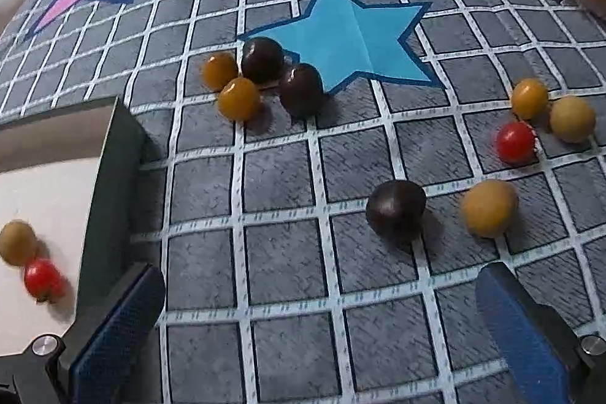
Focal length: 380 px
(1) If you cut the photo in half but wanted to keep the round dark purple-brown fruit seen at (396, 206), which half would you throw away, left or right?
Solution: Left
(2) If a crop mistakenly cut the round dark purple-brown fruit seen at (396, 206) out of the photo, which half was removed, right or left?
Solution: Right
